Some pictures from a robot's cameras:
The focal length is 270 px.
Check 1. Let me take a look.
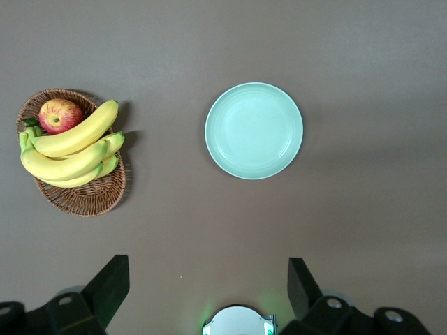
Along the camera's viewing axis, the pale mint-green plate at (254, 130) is 22.6 inches out.
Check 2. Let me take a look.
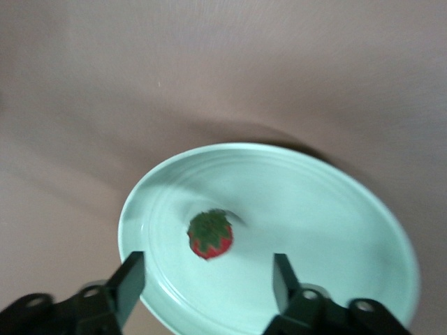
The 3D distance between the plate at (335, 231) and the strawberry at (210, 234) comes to 3.2 inches.
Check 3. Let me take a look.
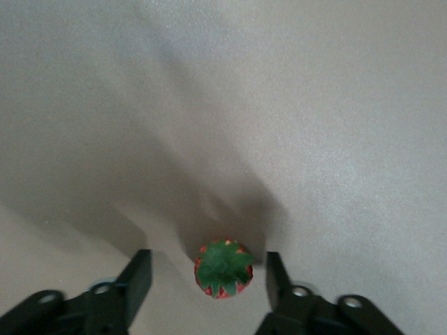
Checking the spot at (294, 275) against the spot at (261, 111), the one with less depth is the spot at (261, 111).
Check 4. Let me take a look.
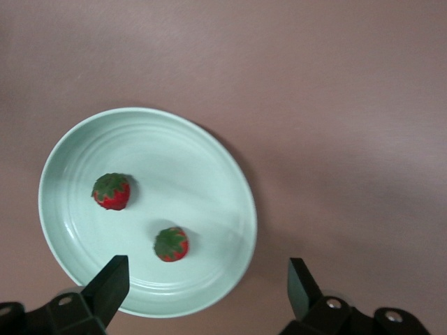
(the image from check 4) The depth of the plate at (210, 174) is 9.6 inches.
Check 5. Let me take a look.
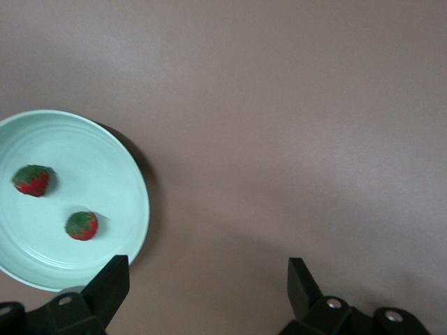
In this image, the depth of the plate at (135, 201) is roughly 11.9 inches.
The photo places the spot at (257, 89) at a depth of 11.5 inches.
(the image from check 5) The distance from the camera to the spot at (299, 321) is 3.5 inches.
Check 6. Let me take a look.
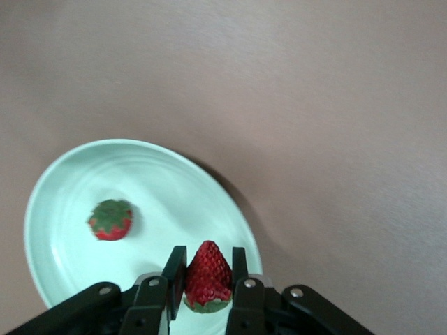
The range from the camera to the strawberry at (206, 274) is 5.6 inches.
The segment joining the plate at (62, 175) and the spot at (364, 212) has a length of 9.0 inches.
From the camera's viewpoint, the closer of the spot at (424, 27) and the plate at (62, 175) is the spot at (424, 27).
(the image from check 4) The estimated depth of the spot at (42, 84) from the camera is 9.7 inches.
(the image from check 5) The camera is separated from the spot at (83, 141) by 11.6 inches.
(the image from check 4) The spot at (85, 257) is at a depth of 10.6 inches.
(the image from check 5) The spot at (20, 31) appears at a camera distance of 11.1 inches.
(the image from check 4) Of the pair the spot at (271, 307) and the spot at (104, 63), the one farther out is the spot at (271, 307).
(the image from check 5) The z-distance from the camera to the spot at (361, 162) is 12.0 inches.
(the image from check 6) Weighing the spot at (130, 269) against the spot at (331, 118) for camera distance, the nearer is the spot at (331, 118).
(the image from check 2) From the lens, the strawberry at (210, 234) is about 7.0 inches away.
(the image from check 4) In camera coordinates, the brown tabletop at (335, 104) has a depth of 8.8 inches.
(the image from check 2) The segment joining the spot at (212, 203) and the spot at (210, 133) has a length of 2.0 inches.
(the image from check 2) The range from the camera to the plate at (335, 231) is 7.0 inches.
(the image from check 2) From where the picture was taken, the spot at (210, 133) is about 6.9 inches away.
